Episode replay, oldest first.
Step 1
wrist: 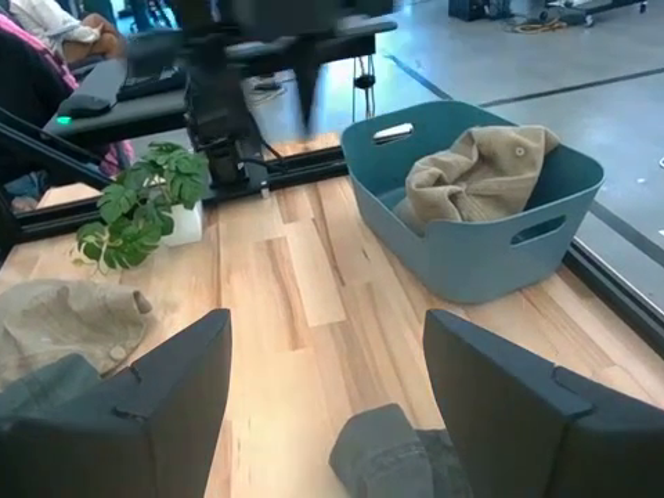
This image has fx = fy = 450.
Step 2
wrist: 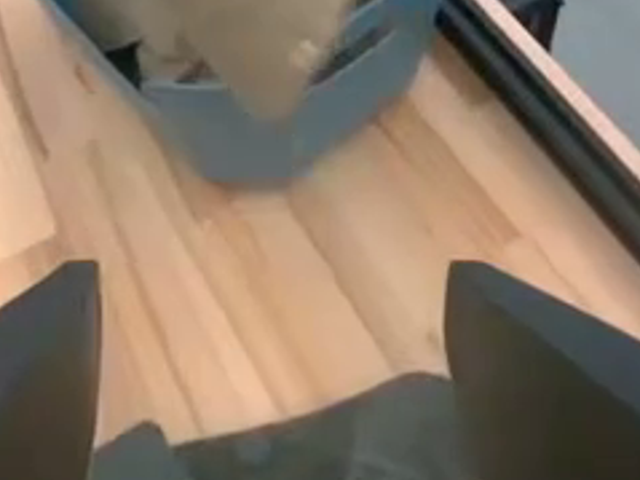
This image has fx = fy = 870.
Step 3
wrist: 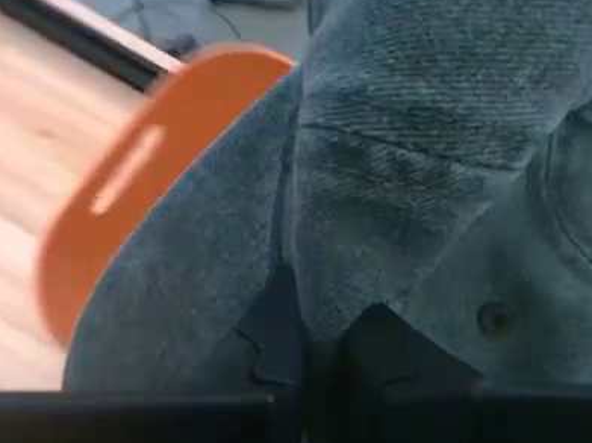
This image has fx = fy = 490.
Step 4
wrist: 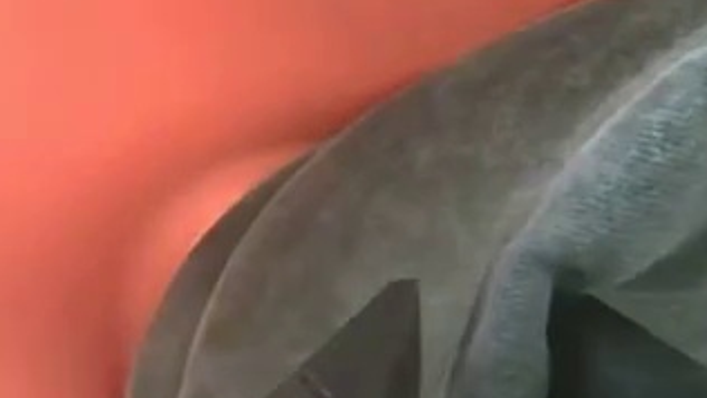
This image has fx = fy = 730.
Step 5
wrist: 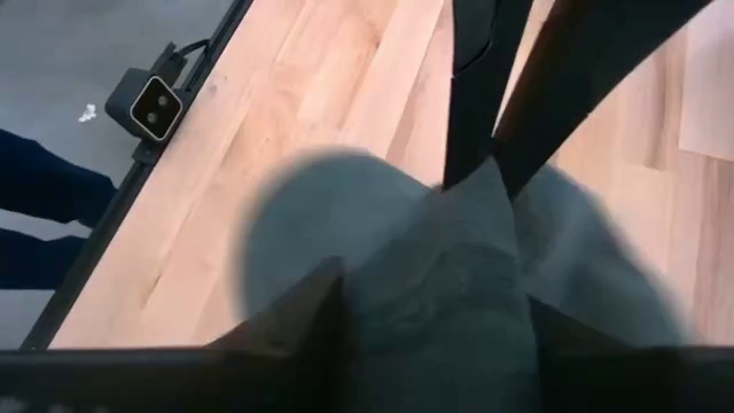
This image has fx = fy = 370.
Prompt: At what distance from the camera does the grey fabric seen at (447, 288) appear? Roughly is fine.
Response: approx. 0.07 m

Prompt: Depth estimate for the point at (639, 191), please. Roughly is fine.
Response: approx. 0.30 m

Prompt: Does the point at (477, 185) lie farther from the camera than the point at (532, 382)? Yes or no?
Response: yes

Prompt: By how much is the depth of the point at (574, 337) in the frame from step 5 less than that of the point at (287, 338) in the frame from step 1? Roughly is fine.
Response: 0.41 m

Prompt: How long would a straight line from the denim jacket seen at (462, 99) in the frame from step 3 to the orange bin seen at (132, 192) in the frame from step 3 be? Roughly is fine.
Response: approx. 0.22 m

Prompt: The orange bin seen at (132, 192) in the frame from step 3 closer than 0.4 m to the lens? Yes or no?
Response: yes

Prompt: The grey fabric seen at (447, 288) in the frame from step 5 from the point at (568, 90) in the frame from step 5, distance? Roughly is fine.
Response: approx. 0.05 m

